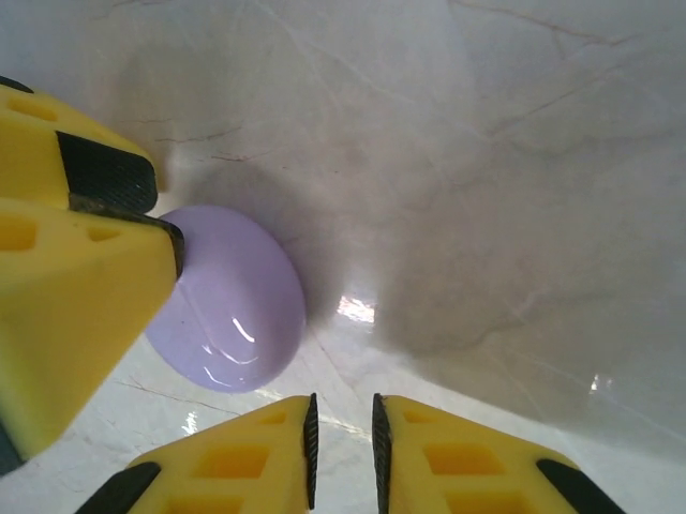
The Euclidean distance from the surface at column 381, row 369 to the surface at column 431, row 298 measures 2.5 centimeters.
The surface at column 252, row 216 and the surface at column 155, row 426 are 11.1 centimeters apart.
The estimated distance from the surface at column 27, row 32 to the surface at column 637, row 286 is 16.4 centimeters.
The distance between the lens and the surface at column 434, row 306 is 9.2 centimeters.
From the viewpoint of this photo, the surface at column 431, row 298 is 9.2 centimeters away.
